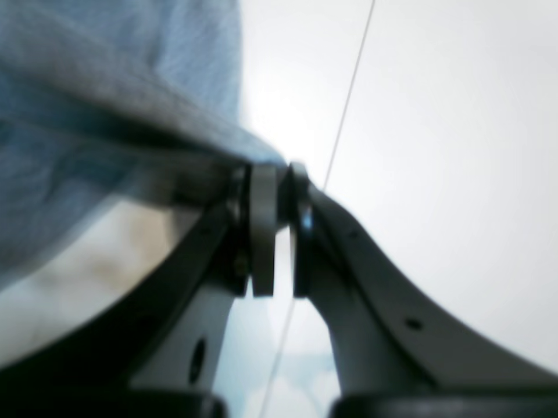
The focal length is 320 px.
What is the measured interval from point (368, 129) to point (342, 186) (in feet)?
0.14

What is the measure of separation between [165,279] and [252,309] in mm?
139

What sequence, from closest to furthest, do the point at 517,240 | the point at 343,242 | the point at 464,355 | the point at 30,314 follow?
the point at 464,355 → the point at 343,242 → the point at 30,314 → the point at 517,240

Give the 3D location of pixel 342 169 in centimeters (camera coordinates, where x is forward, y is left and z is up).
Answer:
(20.8, -4.1, 2.6)

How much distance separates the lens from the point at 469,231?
23.0cm

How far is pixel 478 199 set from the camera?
23.0cm

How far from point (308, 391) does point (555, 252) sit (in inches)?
8.56

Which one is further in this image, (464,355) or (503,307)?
(503,307)

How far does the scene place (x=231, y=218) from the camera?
0.09m

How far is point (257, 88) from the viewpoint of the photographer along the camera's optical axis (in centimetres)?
19.3

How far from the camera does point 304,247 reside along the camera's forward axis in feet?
0.30

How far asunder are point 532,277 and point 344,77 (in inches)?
8.20

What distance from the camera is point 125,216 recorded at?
0.17m

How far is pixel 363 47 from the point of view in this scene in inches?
8.17

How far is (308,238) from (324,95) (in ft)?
0.47

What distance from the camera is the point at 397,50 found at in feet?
0.70

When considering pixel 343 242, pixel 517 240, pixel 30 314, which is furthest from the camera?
pixel 517 240

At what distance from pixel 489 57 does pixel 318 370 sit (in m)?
0.25

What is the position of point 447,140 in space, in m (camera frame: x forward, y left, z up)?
(0.223, -0.118, 0.048)

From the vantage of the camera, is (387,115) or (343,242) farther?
(387,115)

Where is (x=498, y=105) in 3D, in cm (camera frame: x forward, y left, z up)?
(23.1, -15.9, 7.5)

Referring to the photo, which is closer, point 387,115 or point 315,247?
point 315,247

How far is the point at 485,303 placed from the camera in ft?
0.77
